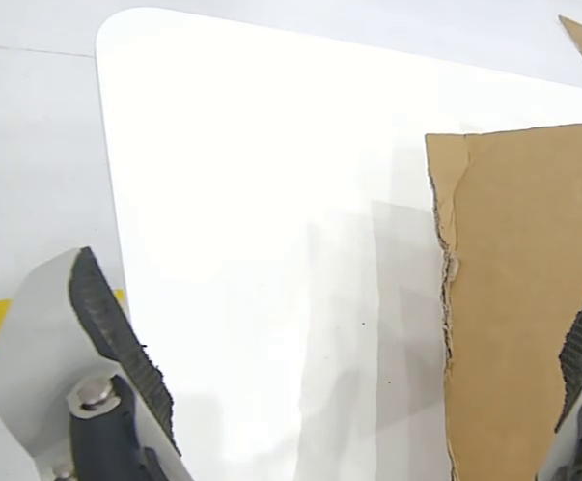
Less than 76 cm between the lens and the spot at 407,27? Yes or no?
No.

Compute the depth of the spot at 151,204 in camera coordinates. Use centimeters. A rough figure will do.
~30 cm.

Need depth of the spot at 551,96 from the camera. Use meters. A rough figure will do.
~0.57 m.

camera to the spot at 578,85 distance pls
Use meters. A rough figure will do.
~2.08 m.

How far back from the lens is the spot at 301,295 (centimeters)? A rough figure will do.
~31 cm.

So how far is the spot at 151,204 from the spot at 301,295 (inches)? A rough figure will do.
~4 in.

